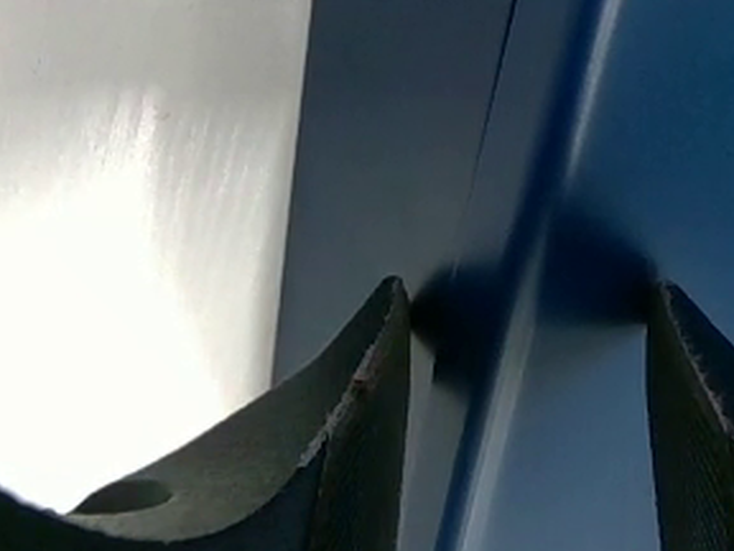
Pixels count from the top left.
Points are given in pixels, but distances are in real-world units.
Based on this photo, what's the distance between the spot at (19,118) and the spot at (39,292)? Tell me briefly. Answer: It comes to 3.0 centimetres.
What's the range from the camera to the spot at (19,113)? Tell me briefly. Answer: It's roughly 14.4 centimetres from the lens.
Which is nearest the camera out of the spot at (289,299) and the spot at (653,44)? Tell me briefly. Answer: Closer: the spot at (653,44)
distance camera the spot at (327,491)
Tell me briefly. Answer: Roughly 8.6 centimetres from the viewpoint.
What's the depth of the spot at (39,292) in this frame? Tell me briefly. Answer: Roughly 16.3 centimetres.
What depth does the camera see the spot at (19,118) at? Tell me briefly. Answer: Depth: 14.4 centimetres.
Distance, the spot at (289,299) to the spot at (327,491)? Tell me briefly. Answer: It's about 9.9 centimetres.
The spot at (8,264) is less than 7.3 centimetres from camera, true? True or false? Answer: False
